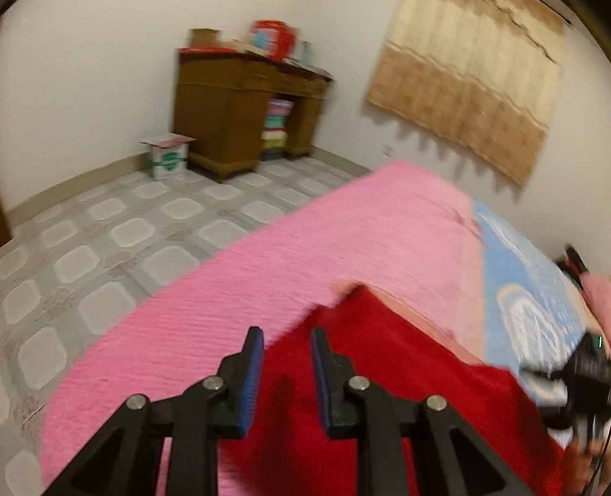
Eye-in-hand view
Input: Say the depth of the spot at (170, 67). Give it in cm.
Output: About 115.5 cm.
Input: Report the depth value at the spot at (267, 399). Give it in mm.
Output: Close to 146 mm.
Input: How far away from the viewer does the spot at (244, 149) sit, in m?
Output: It's roughly 1.476 m from the lens.
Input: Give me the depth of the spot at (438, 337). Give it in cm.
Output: Maybe 24.4 cm.
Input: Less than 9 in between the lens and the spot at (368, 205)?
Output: No
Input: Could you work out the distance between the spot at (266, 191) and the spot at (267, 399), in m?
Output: About 1.447 m, straight-line.
